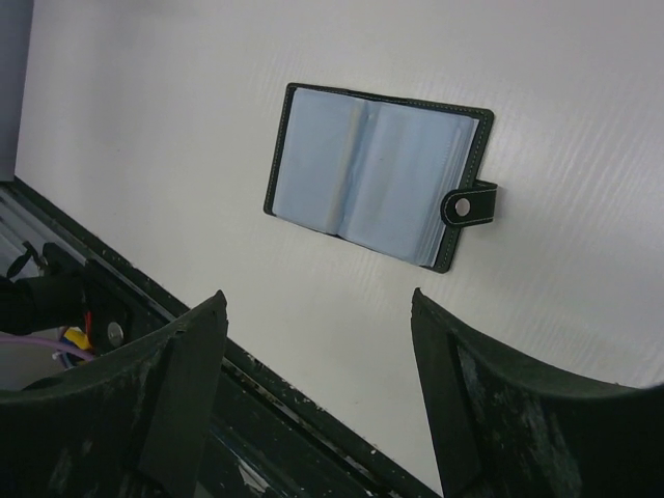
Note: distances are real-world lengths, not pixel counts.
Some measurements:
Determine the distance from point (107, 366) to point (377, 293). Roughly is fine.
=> I'd say 22 cm.
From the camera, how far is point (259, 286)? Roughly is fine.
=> Its depth is about 35 cm.
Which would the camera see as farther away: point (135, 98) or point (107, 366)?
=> My answer is point (135, 98).
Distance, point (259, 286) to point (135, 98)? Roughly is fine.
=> Estimated: 25 cm.
